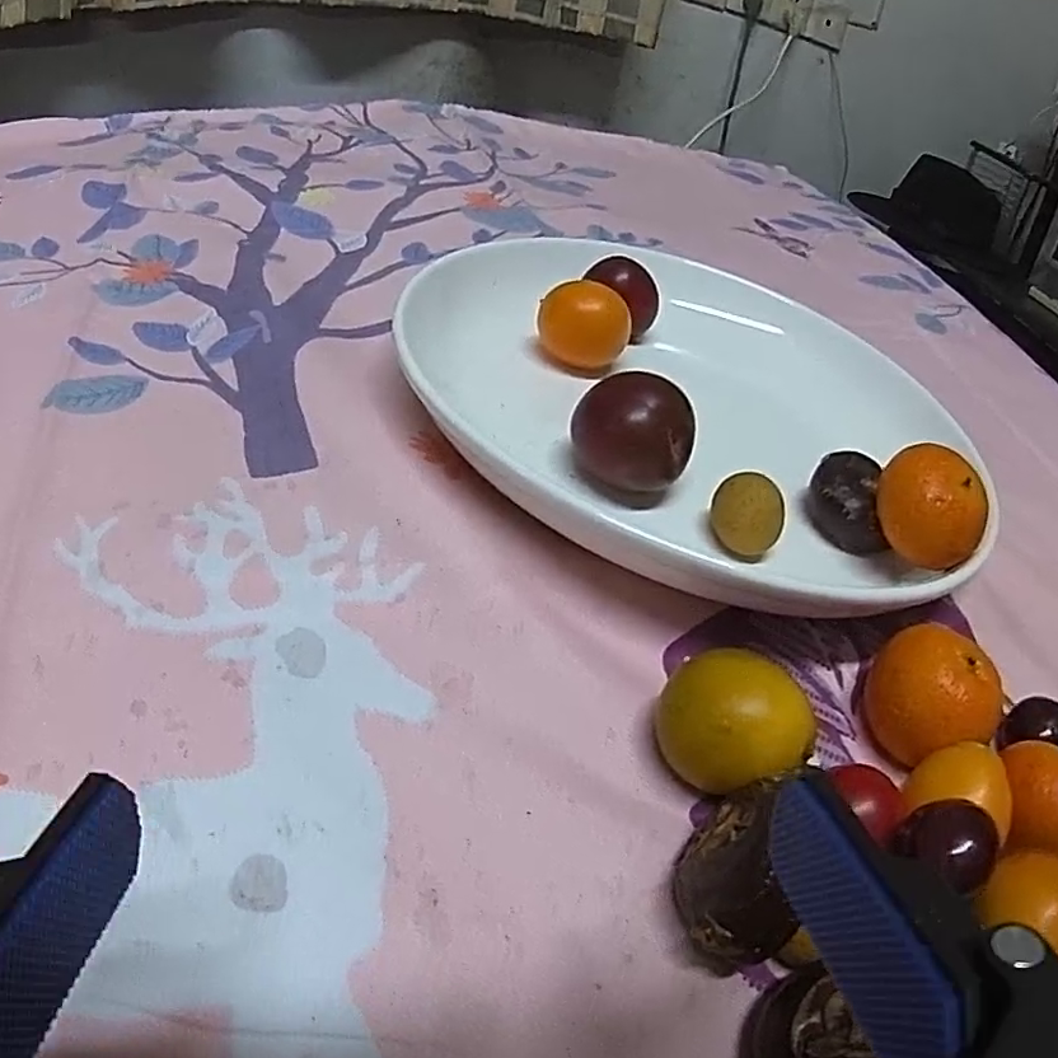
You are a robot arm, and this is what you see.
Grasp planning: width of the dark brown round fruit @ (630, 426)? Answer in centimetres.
About 4.1 centimeters, judging by the image.
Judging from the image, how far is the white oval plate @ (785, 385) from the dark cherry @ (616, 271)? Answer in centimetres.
Around 10.2 centimeters, point to point.
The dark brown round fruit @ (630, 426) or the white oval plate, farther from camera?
Looks like the white oval plate.
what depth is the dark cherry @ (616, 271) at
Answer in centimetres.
I'd say 34.0 centimeters.
